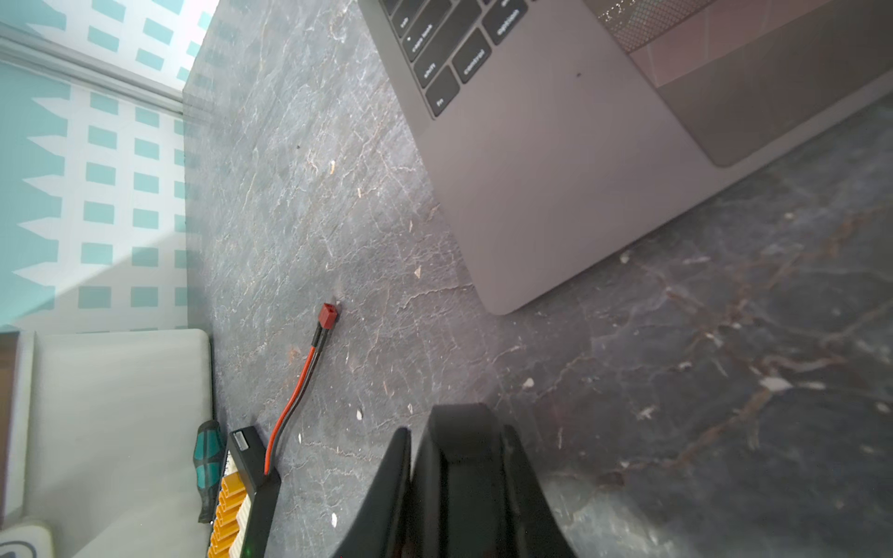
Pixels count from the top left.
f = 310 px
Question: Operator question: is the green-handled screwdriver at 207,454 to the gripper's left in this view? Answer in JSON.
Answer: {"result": true}

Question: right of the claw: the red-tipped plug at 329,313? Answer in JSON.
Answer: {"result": false}

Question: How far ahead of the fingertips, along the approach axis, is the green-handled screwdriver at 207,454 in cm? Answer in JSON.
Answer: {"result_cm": 13.2}

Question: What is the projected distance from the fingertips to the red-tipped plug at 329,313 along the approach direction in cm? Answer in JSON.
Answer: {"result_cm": 10.5}

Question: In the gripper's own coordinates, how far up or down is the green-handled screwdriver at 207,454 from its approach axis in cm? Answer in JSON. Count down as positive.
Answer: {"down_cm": 19.6}

